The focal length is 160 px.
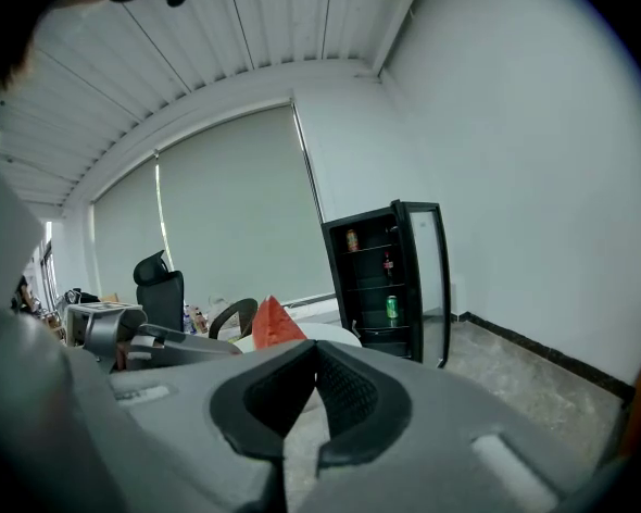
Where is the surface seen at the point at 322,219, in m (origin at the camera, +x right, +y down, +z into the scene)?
(0.016, -0.342, 1.471)

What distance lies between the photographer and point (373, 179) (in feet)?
4.152

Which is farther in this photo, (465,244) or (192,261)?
(192,261)

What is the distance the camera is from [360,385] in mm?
63

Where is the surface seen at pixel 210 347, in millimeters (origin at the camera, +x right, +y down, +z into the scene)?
(-102, 85, 124)

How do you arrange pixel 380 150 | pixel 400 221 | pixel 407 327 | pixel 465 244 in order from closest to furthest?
pixel 400 221 → pixel 407 327 → pixel 465 244 → pixel 380 150

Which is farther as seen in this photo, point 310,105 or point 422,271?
point 310,105

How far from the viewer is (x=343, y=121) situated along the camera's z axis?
1.230 metres

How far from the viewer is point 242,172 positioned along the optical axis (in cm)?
137.9

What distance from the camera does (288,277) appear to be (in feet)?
4.851

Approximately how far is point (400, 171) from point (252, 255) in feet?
5.031

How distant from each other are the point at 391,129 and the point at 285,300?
6.249 ft

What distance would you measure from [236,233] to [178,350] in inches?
59.34

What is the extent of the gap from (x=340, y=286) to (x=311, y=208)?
0.914 m

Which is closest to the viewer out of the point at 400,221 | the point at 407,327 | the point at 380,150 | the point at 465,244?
the point at 400,221

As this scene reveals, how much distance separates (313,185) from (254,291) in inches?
44.93

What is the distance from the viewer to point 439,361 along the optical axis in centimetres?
81.7

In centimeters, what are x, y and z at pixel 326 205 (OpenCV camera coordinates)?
(4.8, -39.8, 125.8)

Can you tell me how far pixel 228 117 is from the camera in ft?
4.188

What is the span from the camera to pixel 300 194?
56.95 inches

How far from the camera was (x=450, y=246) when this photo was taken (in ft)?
4.096

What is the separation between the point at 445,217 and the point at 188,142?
2.719 m

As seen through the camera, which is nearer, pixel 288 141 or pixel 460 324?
pixel 460 324
